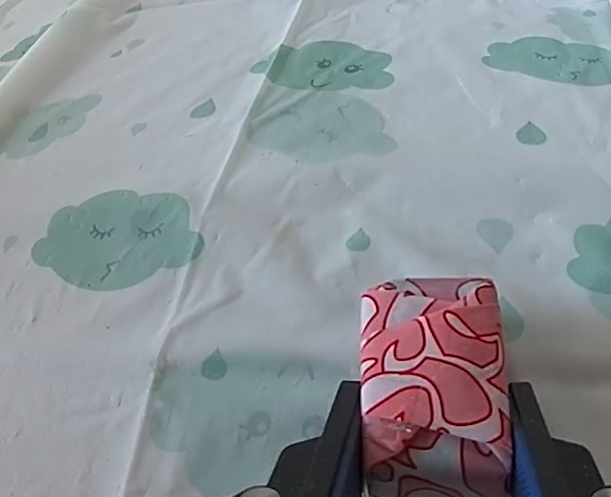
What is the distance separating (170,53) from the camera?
10.76 inches

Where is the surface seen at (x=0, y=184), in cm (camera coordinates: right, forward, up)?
(-14.4, 22.5, 2.9)

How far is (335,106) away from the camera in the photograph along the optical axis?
0.705ft

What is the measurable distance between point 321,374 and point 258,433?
0.89 inches

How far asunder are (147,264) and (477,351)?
112 mm

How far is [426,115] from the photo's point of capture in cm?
20.2

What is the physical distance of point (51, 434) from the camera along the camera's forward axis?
0.14m

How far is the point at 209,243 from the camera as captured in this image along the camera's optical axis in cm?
17.6

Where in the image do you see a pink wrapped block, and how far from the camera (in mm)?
(434, 369), 105 mm

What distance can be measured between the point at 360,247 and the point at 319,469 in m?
0.09

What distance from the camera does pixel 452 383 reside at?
0.10 metres

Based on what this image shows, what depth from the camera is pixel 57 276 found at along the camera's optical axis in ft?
0.59

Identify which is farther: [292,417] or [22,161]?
[22,161]

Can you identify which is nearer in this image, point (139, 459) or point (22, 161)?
point (139, 459)

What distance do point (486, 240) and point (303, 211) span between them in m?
0.06

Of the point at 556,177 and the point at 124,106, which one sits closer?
the point at 556,177

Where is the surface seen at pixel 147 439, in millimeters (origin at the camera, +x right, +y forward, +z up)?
(-43, 134, -49)

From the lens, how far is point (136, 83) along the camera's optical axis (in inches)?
10.15
